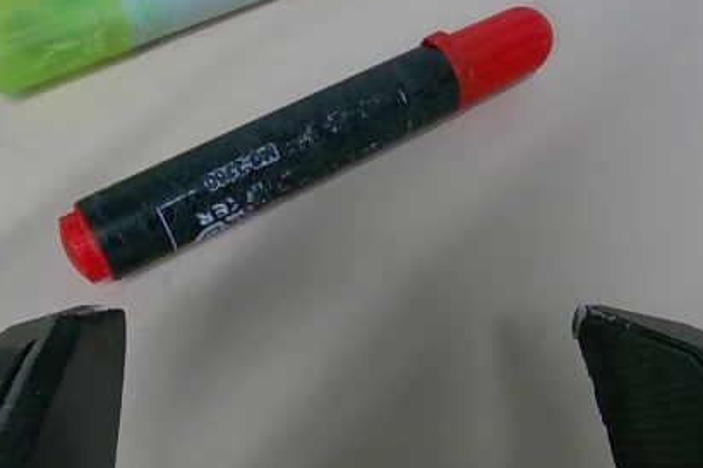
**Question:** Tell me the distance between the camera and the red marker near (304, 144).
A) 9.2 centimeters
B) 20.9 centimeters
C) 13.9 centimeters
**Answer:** C) 13.9 centimeters

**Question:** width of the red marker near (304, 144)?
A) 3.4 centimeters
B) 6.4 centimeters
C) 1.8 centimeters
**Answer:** C) 1.8 centimeters

